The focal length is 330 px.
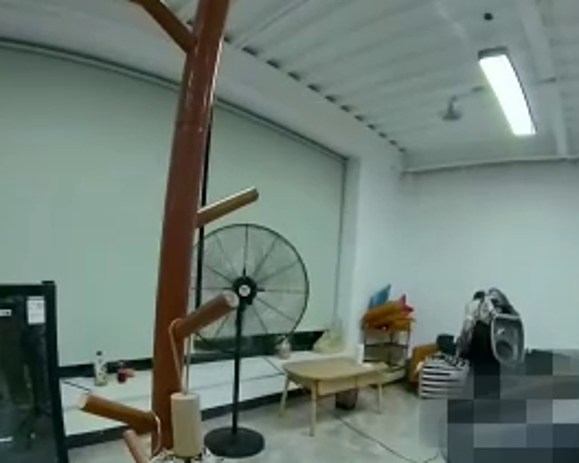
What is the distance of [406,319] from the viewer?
3677mm

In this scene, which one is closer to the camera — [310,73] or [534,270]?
[310,73]

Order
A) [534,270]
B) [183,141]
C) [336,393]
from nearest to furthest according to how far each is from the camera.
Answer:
[183,141]
[336,393]
[534,270]

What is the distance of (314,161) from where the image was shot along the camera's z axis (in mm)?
3545

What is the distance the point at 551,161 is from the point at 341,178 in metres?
2.353

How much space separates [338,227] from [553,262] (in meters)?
2.368

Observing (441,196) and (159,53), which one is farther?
(441,196)

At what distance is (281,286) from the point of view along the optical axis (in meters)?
1.987

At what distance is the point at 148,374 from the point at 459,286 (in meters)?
3.472

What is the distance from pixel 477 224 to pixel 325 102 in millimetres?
2158

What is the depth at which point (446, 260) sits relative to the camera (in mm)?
3877

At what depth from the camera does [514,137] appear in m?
3.434

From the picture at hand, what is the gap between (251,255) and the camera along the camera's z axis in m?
1.990

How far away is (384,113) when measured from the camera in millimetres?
3469

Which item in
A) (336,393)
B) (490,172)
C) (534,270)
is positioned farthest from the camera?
(490,172)

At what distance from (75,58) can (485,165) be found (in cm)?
405.4

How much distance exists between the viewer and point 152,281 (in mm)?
2208

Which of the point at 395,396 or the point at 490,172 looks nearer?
the point at 395,396

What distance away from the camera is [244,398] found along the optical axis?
7.938ft

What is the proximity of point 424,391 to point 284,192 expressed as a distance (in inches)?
96.31

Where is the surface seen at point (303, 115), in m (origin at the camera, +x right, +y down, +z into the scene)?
(0.131, -1.055, 3.109)

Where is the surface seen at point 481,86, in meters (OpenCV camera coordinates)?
(1.603, -1.315, 2.724)

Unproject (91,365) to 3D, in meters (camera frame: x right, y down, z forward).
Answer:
(-1.319, 0.809, 1.828)
